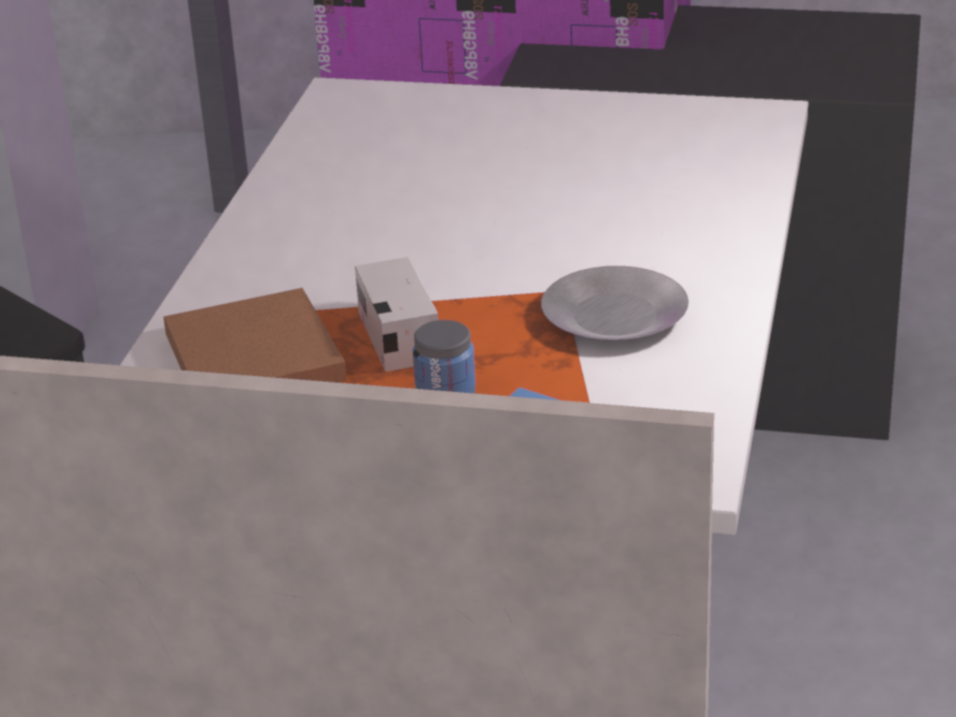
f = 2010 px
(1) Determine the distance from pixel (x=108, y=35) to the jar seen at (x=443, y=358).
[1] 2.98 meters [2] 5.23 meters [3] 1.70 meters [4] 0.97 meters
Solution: 1
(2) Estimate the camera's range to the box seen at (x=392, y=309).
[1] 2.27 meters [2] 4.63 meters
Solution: 1
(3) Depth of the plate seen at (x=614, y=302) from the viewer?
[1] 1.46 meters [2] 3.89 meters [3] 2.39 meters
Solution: 3
